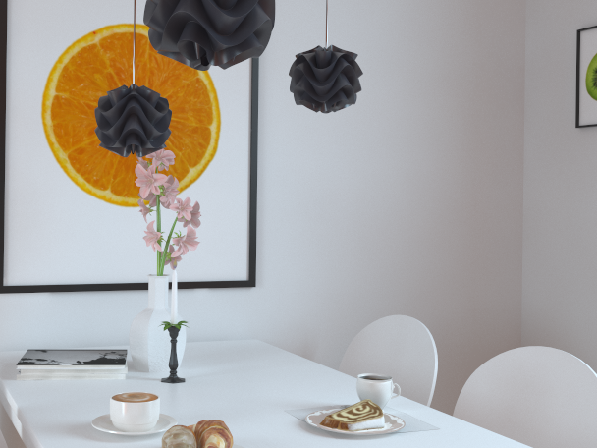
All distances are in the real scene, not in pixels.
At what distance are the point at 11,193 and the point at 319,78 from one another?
3.20 ft

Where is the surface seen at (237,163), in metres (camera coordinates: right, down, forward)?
(-0.19, -0.19, 2.71)

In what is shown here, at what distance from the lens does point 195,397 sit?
6.30 feet

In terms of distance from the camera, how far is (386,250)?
2.97m

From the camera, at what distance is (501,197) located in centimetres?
317

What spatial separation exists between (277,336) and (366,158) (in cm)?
66

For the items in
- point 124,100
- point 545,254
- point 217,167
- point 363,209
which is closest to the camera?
point 124,100

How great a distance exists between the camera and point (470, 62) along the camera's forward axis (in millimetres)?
3098

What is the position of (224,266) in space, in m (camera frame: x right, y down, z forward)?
(-0.23, 0.13, 2.70)

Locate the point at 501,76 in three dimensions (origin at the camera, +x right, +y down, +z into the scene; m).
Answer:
(0.71, -0.52, 3.16)

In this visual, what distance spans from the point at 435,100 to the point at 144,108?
1459 mm

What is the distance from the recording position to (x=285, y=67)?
2783mm

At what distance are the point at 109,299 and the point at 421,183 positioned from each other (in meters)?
1.15

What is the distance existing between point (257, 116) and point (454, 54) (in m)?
0.79

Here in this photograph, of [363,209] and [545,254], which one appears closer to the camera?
[363,209]

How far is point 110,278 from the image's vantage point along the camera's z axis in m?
2.54

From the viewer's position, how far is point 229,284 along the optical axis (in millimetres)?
2704

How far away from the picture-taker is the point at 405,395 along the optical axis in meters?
2.52

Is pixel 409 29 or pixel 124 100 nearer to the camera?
pixel 124 100

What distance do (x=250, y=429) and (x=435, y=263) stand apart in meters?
1.52

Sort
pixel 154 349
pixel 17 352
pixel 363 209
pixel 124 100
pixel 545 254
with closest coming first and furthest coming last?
pixel 124 100 < pixel 154 349 < pixel 17 352 < pixel 363 209 < pixel 545 254

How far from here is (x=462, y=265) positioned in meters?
3.11

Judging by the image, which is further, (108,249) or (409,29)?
(409,29)
